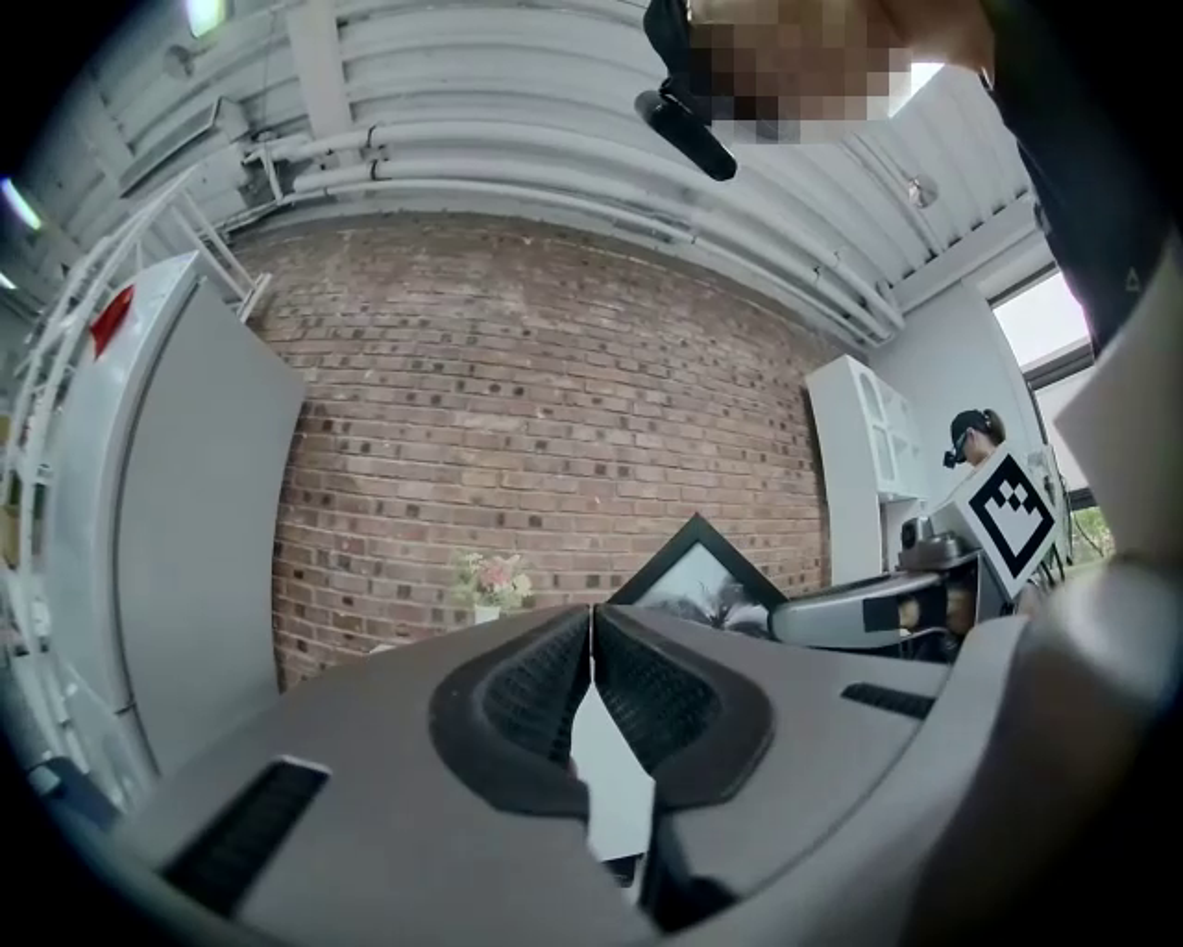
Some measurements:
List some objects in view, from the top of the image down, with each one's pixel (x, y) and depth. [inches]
1. black framed picture: [697, 576], 7.2 in
2. pink flower bouquet: [494, 581], 21.6 in

